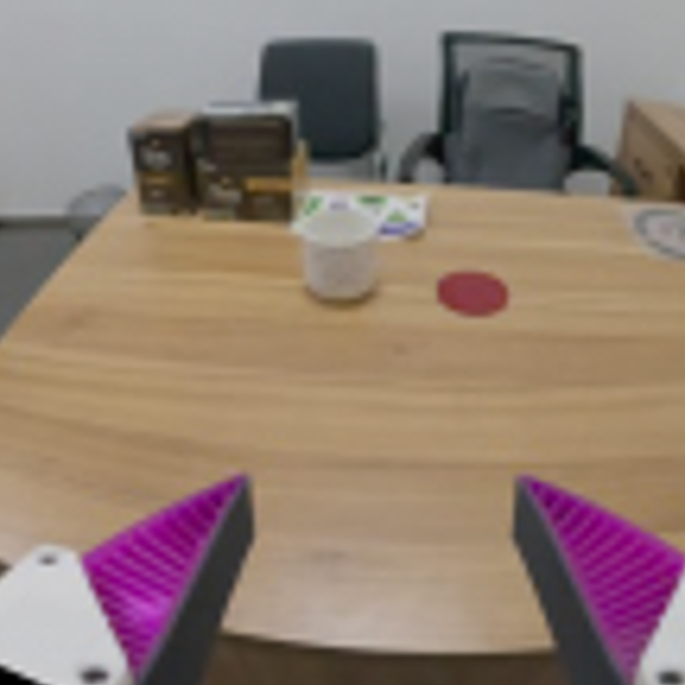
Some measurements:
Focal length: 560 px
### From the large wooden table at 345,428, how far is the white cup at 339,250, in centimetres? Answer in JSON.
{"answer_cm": 19.8}

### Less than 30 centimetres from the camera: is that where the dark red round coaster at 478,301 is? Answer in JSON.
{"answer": false}

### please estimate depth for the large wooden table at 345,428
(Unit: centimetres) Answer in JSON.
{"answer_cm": 51.6}

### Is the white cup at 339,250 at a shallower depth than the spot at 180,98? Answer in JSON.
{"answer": true}

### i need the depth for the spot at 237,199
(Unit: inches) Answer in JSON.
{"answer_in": 31.5}

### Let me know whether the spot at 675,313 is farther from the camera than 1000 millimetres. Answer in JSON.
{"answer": false}

